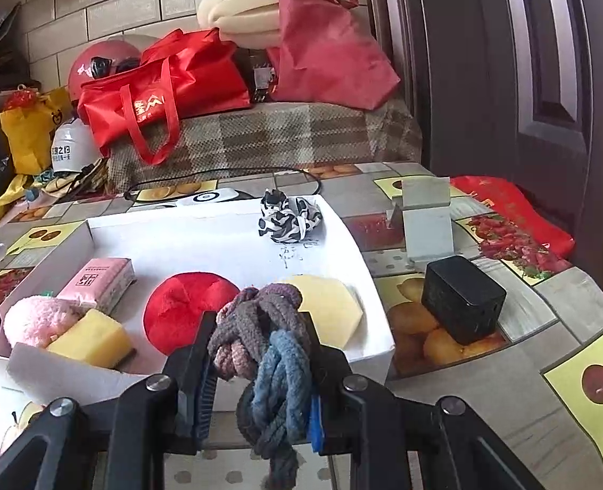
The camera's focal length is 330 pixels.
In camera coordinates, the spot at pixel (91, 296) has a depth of 0.22 m.
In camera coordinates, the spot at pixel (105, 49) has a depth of 0.64 m.
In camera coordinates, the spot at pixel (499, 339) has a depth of 0.21 m.
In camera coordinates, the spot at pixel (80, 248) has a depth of 0.33 m.
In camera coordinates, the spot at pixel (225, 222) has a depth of 0.37 m.
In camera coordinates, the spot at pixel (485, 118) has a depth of 0.66 m.
